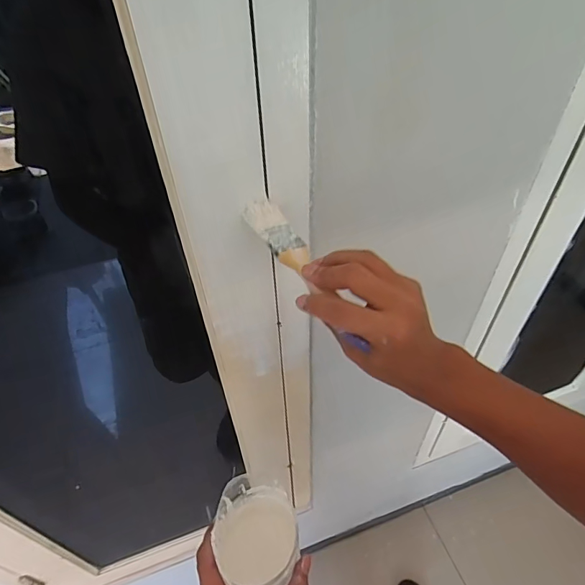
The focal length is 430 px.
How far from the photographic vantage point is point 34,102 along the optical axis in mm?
817

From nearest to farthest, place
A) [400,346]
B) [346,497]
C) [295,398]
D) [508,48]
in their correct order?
1. [400,346]
2. [508,48]
3. [295,398]
4. [346,497]

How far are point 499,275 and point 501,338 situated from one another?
19.9cm

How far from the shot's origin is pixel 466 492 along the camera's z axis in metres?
1.498

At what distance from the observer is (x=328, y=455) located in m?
1.390

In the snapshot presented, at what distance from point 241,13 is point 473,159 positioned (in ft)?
1.168

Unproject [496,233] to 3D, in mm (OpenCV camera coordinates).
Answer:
(281, -80, 594)

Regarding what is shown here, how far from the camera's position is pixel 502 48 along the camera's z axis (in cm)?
46.5

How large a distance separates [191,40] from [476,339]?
67.4cm

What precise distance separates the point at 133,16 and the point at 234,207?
0.550 ft

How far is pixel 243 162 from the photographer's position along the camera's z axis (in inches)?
14.87

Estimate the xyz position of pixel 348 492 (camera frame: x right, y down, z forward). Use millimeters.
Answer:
(179, 636, 1375)

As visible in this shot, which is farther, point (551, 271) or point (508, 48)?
point (551, 271)

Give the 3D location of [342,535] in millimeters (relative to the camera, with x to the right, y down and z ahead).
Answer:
(156, 760, 1352)

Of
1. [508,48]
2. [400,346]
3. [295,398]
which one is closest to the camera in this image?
[400,346]

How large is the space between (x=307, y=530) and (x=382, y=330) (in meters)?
1.222

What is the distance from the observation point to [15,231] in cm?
250.8

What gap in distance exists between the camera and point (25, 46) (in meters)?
0.768

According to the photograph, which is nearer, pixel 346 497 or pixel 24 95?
pixel 24 95

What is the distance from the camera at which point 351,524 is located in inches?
53.64

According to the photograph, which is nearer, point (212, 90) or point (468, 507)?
point (212, 90)

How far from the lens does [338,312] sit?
1.085ft

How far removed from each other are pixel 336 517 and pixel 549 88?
1292 mm
